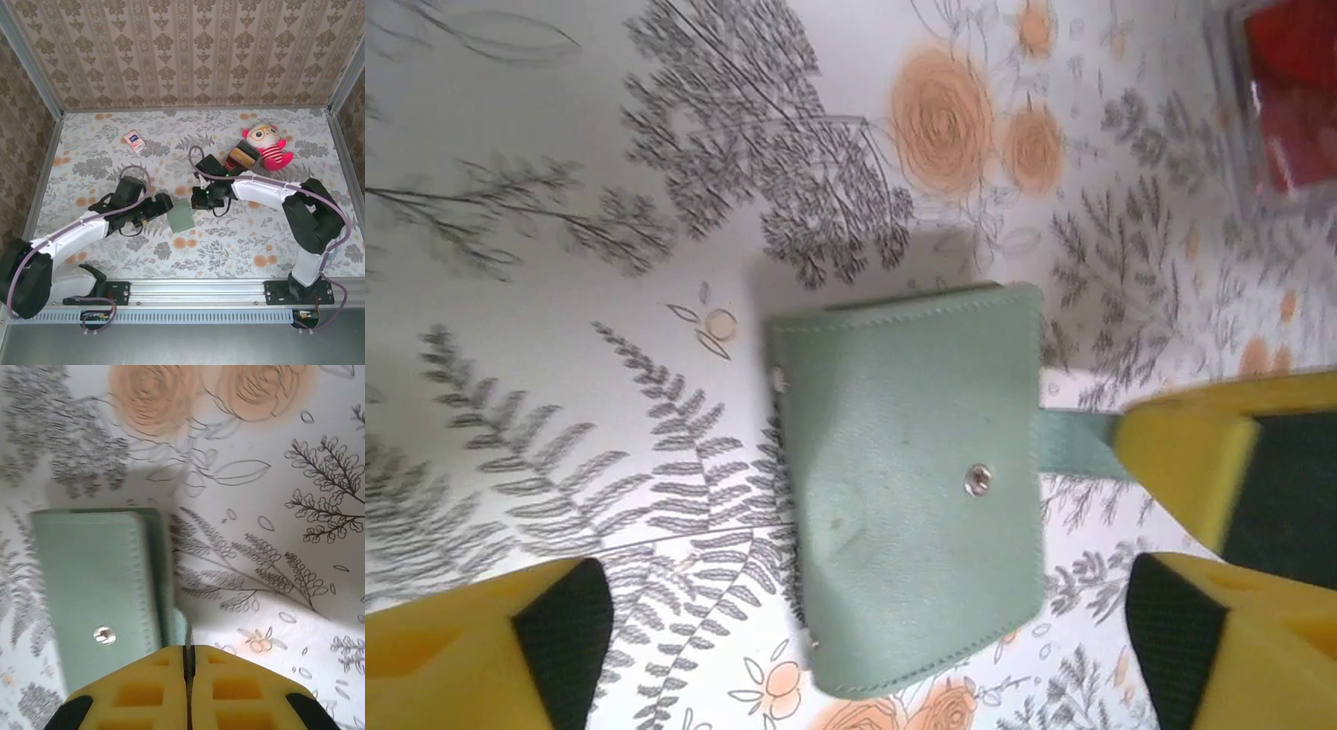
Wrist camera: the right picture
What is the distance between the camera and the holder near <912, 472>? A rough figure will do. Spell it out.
One hundred fifty-five millimetres
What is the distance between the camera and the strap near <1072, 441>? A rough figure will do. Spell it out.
One hundred eighty-two millimetres
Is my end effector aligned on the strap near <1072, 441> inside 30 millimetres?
No
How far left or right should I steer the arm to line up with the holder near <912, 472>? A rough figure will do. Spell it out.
Thirteen millimetres to the right
